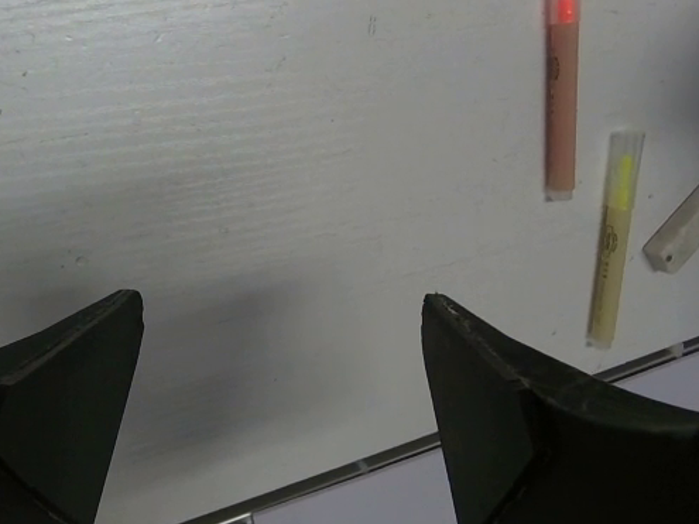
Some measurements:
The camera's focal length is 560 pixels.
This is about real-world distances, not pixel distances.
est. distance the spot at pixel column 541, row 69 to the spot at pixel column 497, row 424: 20 centimeters
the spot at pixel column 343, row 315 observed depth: 25 centimeters
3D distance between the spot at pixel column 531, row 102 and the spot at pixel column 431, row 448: 18 centimeters
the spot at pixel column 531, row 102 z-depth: 26 centimeters
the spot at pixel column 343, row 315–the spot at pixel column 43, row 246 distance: 13 centimeters
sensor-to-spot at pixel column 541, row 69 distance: 25 centimeters
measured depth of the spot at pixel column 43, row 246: 19 centimeters
